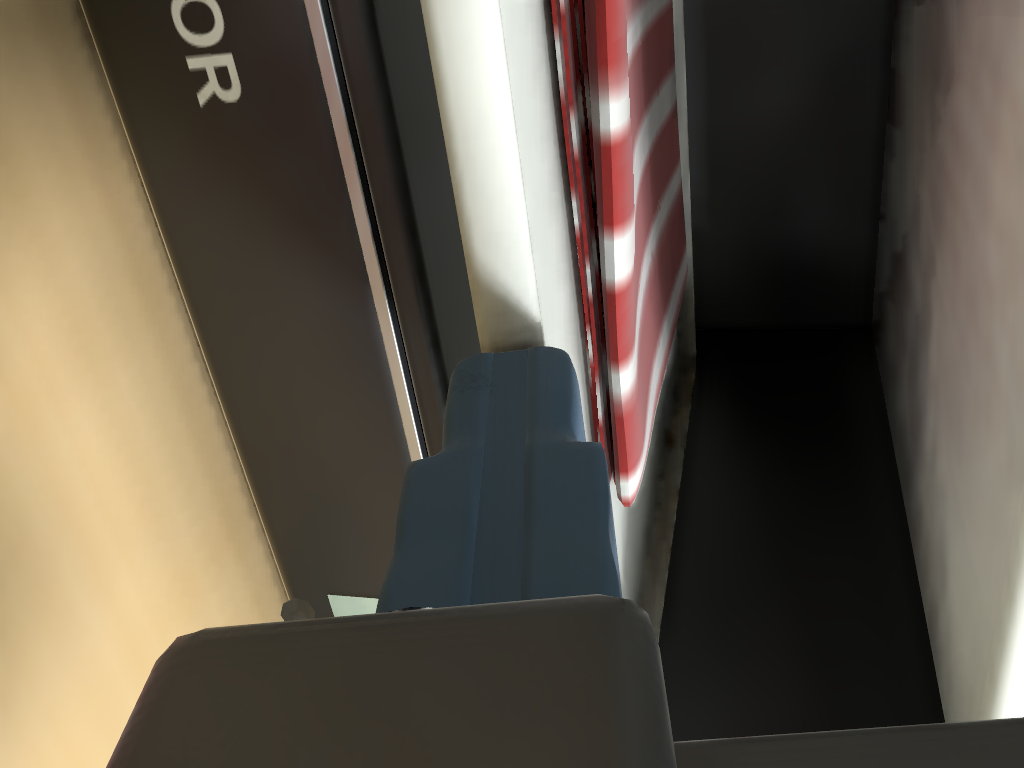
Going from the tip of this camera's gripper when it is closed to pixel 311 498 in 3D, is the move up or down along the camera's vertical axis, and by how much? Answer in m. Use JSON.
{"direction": "down", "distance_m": 0.021}

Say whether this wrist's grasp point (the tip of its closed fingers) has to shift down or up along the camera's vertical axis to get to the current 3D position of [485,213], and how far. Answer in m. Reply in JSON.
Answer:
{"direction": "up", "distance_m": 0.032}

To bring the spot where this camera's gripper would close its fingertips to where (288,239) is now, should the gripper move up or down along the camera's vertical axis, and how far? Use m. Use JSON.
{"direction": "up", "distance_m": 0.034}

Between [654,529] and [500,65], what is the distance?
0.867 ft

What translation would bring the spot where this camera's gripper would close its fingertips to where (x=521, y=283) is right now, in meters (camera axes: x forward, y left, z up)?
(-0.013, 0.000, 0.022)

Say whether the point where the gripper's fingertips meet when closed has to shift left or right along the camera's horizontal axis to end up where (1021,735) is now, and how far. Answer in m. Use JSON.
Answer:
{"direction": "right", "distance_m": 0.036}

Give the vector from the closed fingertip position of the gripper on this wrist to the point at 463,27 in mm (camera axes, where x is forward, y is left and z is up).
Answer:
(-31, 9, 56)

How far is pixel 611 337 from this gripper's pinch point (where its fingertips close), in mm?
68

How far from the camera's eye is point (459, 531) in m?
0.11

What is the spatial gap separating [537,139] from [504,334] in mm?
52

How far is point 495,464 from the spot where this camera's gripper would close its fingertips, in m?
0.04

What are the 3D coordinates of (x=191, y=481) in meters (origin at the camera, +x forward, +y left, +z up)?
(0.201, 0.071, -0.022)

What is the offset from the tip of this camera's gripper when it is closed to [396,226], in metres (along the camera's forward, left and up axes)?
(0.014, 0.024, 0.036)

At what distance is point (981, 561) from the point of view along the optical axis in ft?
0.75

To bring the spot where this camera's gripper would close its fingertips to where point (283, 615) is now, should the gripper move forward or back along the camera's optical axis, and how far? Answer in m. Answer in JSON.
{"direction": "back", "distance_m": 0.098}

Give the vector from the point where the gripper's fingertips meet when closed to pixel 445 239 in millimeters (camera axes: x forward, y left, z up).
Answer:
(30, 16, 36)

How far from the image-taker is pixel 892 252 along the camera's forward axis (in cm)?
39.9

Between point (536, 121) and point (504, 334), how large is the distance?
5.5cm

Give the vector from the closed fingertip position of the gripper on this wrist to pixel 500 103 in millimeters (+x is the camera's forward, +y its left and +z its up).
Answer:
(-27, 3, 46)

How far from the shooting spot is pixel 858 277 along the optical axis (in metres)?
0.48
